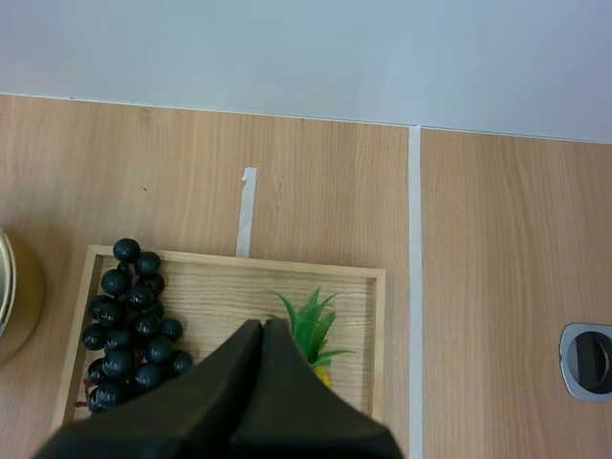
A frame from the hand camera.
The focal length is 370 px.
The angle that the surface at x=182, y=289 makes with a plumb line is 89°.
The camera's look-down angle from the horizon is 78°.
